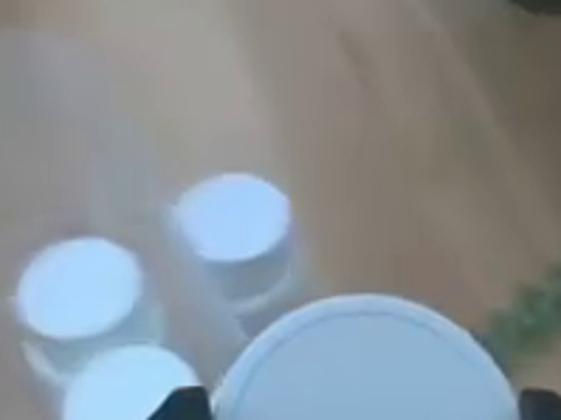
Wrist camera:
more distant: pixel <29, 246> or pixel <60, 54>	Pixel <60, 54>.
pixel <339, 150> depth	39.0 cm.
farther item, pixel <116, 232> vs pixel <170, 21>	Pixel <170, 21>.
